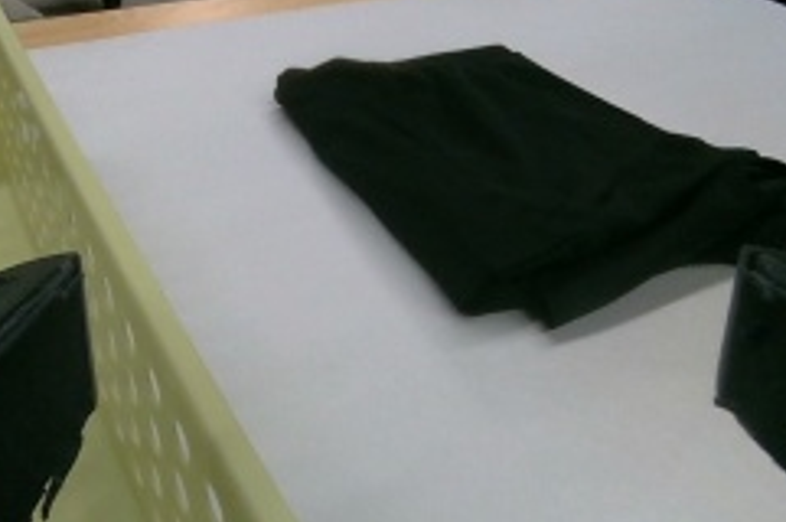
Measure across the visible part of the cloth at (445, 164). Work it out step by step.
Real size ≈ 20.5 cm
Opposite edges: (274, 94), (688, 265)
Apparent size = √((688 − 274)² + (265 − 94)²) = 448 px
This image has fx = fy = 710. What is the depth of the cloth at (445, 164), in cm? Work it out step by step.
Distance from the camera = focal length × real size ÷ apparent size = 710 × 20.5 ÷ 448 = 32.5 cm
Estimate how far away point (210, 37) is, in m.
0.448
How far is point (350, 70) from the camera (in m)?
0.365
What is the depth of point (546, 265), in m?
0.256
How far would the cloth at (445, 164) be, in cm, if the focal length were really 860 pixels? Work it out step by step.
Distance from the camera = focal length × real size ÷ apparent size = 860 × 20.5 ÷ 448 = 39.4 cm
